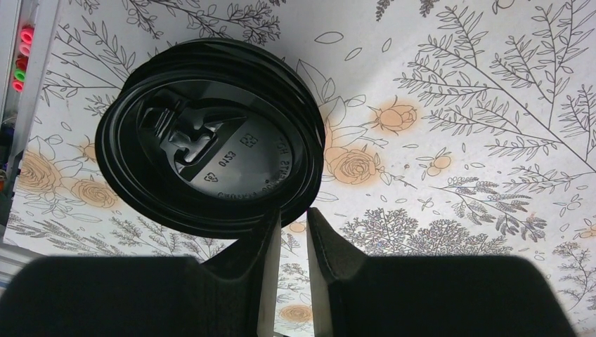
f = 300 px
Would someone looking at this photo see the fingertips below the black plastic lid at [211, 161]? yes
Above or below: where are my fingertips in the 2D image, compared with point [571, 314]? above
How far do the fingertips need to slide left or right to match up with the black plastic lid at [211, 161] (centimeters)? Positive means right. -4
